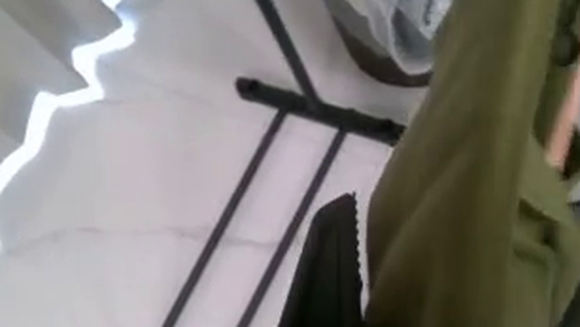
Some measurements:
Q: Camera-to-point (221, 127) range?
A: 1.35 metres.
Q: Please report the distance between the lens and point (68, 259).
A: 1.33 metres.
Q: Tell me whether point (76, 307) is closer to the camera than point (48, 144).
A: Yes.
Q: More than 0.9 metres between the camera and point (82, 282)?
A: Yes.
